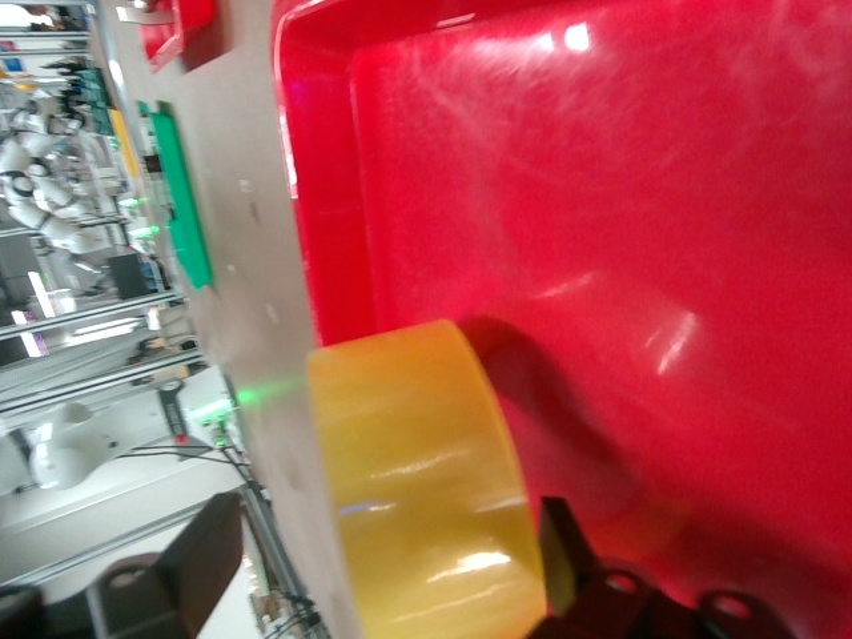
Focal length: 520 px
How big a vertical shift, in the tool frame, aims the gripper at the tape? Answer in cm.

up by 2.1

